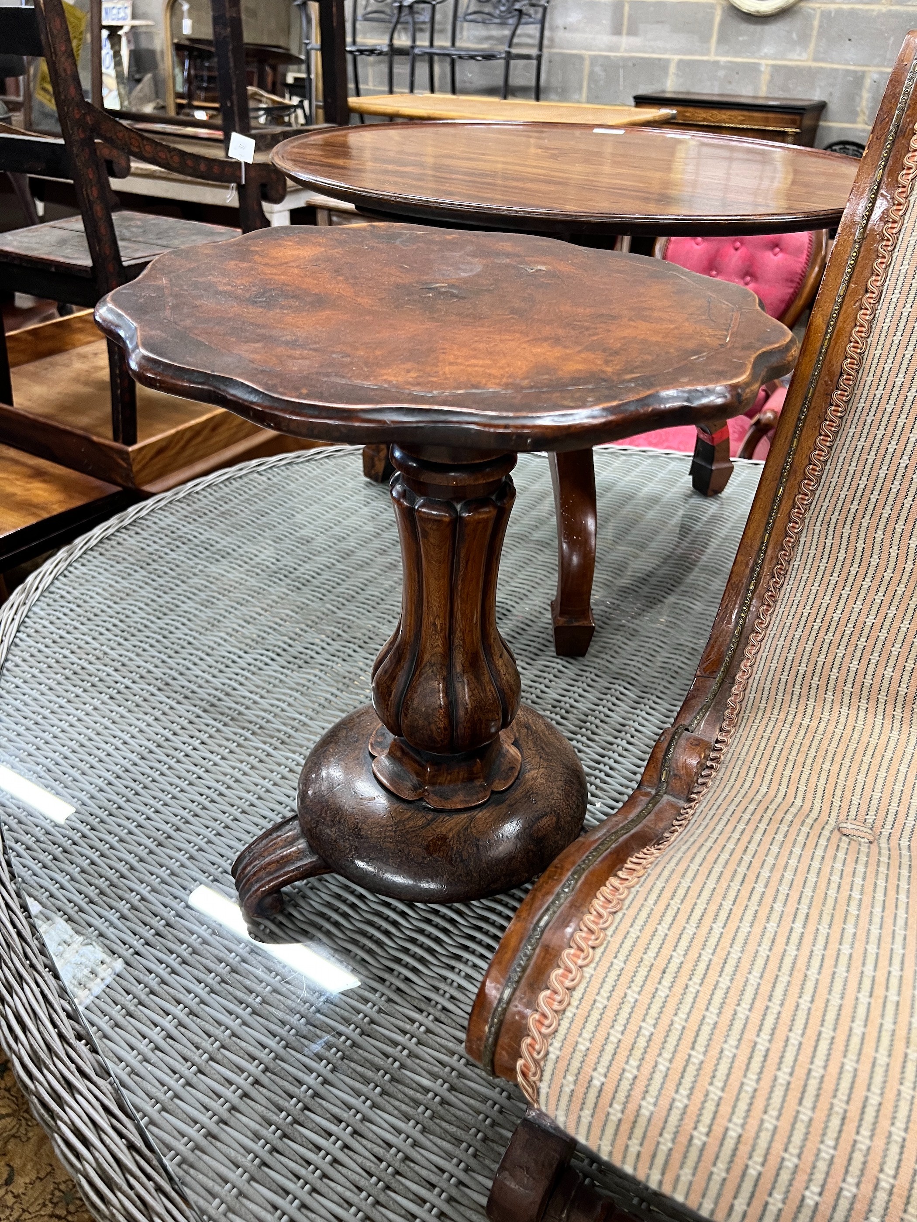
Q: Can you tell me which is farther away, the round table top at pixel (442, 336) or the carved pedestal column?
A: The carved pedestal column.
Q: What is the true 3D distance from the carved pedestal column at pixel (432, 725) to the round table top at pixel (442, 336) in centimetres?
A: 33.8 cm.
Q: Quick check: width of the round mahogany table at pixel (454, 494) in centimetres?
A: 52.6 cm.
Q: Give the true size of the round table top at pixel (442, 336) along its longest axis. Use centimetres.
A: 49.9 cm.
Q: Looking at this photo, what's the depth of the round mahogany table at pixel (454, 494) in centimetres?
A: 107.4 cm.
